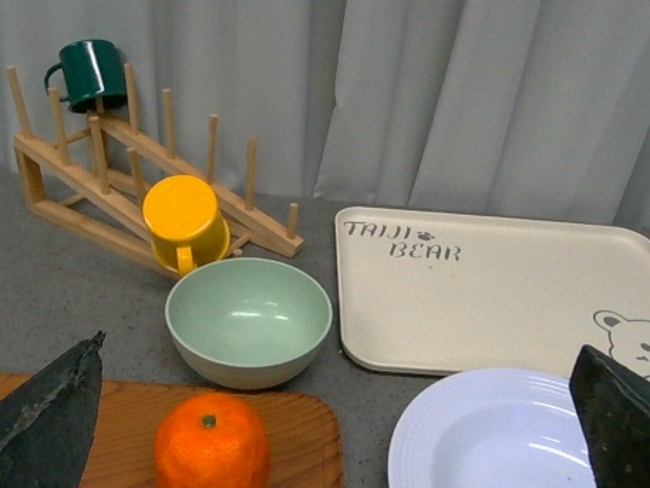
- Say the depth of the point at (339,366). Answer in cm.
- About 49.6 centimetres.
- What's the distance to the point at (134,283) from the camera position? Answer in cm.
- About 56.7 centimetres.
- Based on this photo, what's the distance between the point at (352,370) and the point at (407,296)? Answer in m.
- About 0.130 metres.
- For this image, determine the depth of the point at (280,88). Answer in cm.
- About 67.7 centimetres.
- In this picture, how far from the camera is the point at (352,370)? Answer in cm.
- About 49.4 centimetres.
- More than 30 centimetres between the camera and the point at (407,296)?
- Yes.
